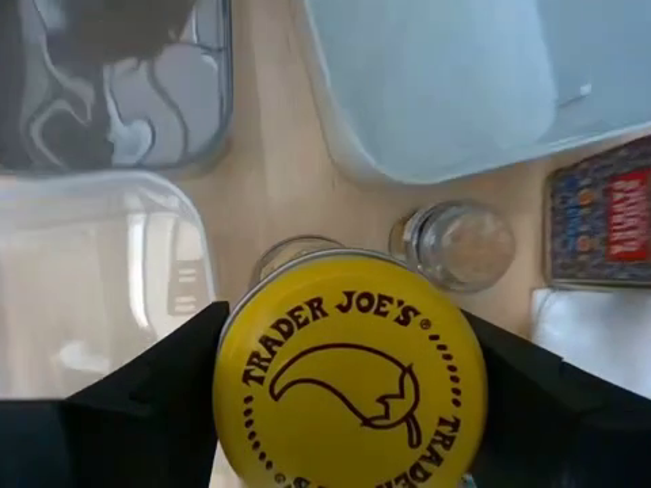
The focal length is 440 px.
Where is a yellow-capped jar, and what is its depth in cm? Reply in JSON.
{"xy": [347, 369], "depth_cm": 7.2}
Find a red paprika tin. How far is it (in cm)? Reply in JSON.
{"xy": [617, 224], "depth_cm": 19.0}
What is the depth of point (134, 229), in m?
0.227
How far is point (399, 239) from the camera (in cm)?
21.8
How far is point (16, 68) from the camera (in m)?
0.221
